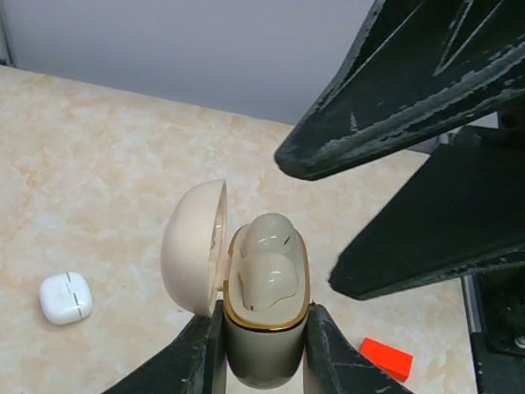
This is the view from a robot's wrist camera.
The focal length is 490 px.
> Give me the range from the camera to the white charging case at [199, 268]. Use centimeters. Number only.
11.9
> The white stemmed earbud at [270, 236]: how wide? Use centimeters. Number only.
1.4
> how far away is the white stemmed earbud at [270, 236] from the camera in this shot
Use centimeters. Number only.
13.4
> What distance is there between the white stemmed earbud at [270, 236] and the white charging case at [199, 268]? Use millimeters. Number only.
24
